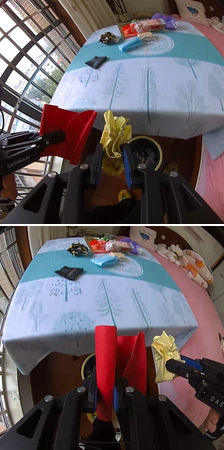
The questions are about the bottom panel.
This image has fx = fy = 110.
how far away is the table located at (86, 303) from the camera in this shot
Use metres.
Roughly 0.23 metres from the viewpoint.
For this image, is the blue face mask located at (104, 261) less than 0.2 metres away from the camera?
no
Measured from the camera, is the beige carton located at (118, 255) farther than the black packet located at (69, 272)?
yes
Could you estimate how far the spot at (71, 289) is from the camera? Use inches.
The depth is 9 inches.
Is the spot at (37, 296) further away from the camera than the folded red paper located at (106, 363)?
yes
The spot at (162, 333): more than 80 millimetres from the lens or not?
yes
